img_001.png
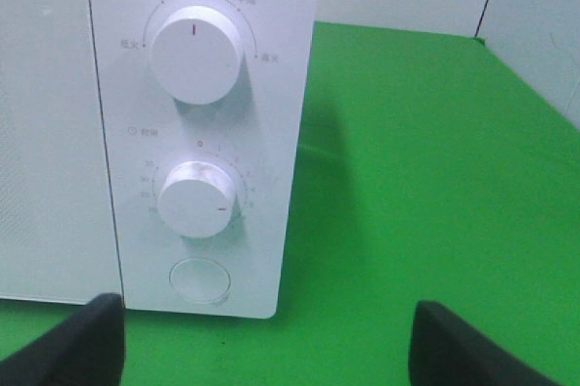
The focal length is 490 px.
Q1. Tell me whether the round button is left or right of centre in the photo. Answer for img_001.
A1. left

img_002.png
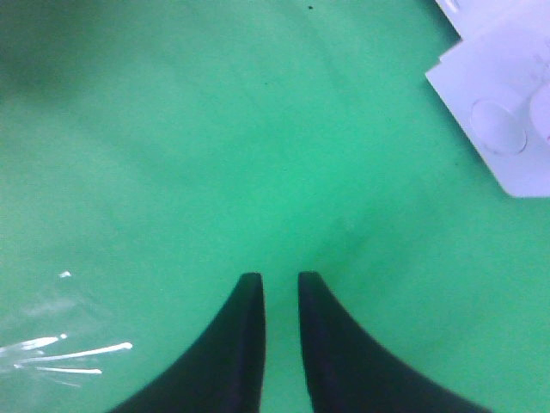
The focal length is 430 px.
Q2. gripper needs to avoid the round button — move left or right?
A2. left

